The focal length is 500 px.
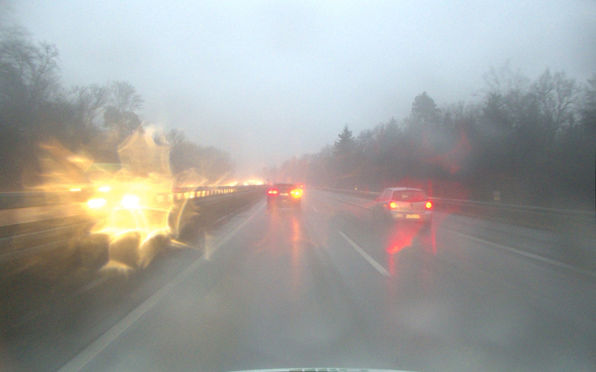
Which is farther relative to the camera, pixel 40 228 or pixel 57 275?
pixel 40 228

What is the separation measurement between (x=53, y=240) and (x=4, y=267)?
1.44m

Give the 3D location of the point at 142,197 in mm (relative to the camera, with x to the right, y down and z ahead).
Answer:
(-4353, 380, 13627)

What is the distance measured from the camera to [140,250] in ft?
27.9

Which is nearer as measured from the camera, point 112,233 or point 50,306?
point 50,306

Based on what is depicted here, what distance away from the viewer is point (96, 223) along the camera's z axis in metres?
9.21

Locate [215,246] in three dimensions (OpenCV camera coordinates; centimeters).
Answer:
(-209, 146, 1199)

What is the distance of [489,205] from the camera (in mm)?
24131

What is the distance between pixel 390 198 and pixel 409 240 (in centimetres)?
141

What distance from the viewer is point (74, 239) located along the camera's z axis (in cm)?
825

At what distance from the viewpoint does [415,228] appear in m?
16.1

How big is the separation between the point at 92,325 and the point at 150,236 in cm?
398

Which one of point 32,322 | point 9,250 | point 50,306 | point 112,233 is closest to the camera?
point 32,322

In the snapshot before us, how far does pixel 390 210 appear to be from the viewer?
639 inches

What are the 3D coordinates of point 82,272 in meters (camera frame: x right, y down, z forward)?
(-3.38, 1.31, 7.68)

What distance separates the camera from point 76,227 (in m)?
8.84

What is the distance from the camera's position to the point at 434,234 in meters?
16.0

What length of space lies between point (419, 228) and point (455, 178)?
1960mm

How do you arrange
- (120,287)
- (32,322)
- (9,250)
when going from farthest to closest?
(120,287), (9,250), (32,322)

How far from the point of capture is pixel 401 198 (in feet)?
53.4

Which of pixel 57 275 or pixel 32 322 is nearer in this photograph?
pixel 32 322

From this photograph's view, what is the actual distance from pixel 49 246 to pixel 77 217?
2381 millimetres

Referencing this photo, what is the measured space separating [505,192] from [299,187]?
10.0 m
